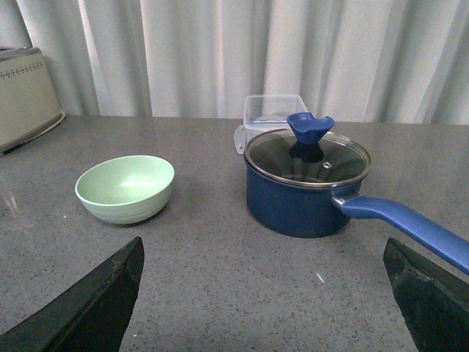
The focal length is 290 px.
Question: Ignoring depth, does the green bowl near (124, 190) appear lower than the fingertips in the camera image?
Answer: no

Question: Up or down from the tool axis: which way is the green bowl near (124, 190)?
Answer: down

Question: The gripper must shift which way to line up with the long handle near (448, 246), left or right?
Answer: right

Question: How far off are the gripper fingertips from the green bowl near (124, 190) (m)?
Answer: 0.401

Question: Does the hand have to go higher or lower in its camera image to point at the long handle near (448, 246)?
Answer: down

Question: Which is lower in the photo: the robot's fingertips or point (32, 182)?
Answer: the robot's fingertips

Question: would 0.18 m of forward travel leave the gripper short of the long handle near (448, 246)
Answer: no

